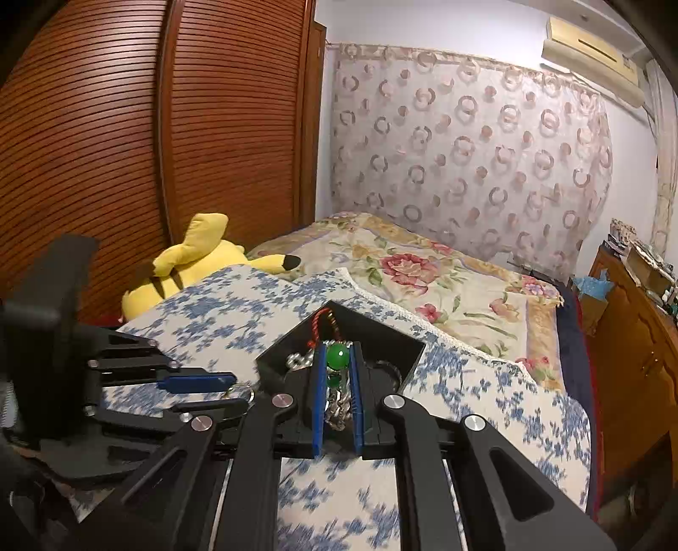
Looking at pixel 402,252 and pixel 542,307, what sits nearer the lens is pixel 542,307.
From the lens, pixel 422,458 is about 5 centimeters away.
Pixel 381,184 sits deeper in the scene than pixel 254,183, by 98 centimeters.
